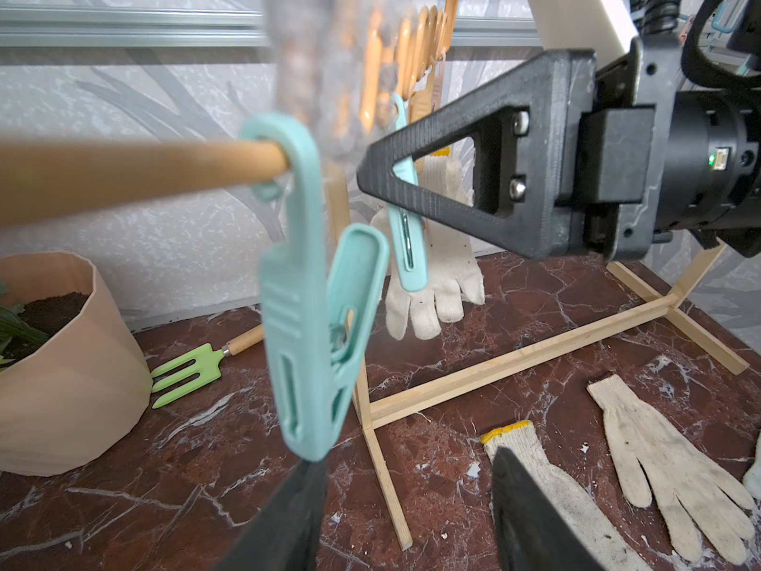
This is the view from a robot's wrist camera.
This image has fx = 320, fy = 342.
**What is the forward (approach-axis) distance from the jaw tips to the teal clip @ 407,232? Round it.**
3in

**Check whether the end effector's approach axis comes within 1.3in of the teal clip @ 407,232.**
no

